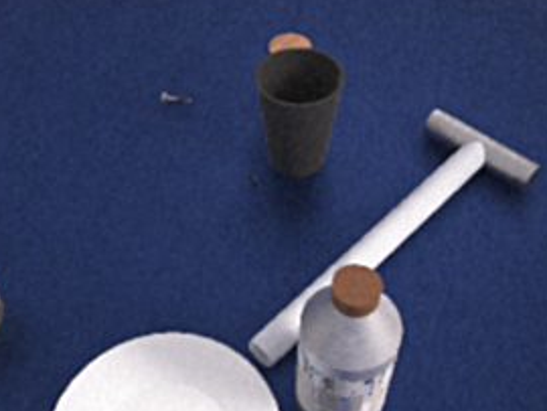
I want to know how far the cup at pixel (298,124) is from the camera. (in m)
0.616 meters
How far does the spot at pixel (280,324) lie from the point of view of this shot (m)?
0.553 meters
Find the distance between the spot at pixel (159,335) and the camera. (in m)
0.557 meters
